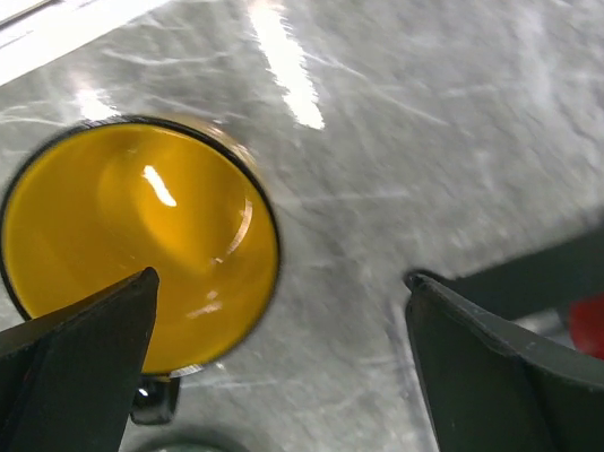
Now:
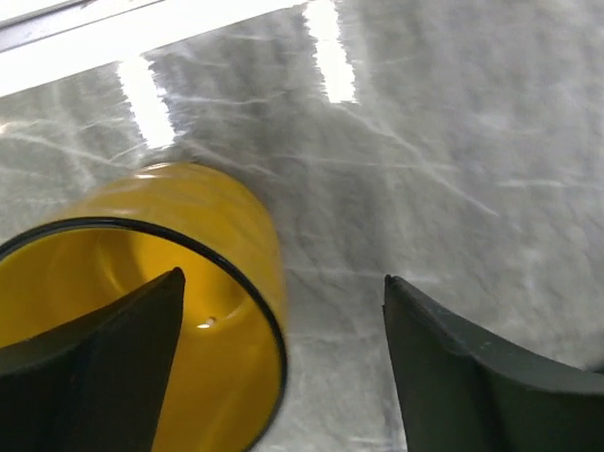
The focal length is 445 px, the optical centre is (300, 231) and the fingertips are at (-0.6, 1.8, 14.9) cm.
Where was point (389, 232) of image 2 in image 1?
[356, 154]
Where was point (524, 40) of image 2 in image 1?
out of view
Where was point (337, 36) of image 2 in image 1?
out of view
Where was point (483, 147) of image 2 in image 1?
[420, 64]
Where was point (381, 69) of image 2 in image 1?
[321, 10]
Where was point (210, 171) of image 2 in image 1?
[191, 123]
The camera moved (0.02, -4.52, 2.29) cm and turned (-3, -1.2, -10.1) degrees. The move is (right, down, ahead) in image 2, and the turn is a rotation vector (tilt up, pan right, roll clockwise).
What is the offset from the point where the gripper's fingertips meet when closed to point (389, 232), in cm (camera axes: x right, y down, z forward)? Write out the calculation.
Match in image 1: (356, 154)
Lens distortion: small
Without the rotation = (356, 154) rotated by (3, 1.2, 10.1) degrees = (381, 142)
Disparity in y = 142 - 232 = -90 px
Pixels from centre = 142 - 231 = -89 px
Depth = (focal length · move down - pixels from centre · move ahead) / disparity = (445 · (-4.52) - (-89) · 2.29) / (-90) = (-2011.4 - (-203.81)) / (-90) = -1807.59 / (-90) = 20.1 cm
Right of the camera = (x - centre x) · depth / focal length = (389 - 300) · 20.1 / 445 = 4.0 cm
Down from the camera = (y - centre y) · depth / focal length = (232 - 231) · 20.1 / 445 = 0.0 cm
From the fingertips = (right, down, depth) - fingertips = (4.0, 0.0, 20.1) - (-0.6, 1.8, 14.9) = (4.6, -1.8, 5.2) cm
Between the fingers? no
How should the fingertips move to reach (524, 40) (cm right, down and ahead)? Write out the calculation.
Match in image 1: out of view, so can't triangulate
Estimated depth ≈ 17.4 cm
Right of the camera ≈ 8.9 cm
Down from the camera ≈ -7.6 cm
From the fingertips = (right, down, depth) - fingertips = (8.9, -7.6, 17.4) - (-0.6, 1.8, 14.9) = (9.5, -9.4, 2.5) cm
Between the fingers? no
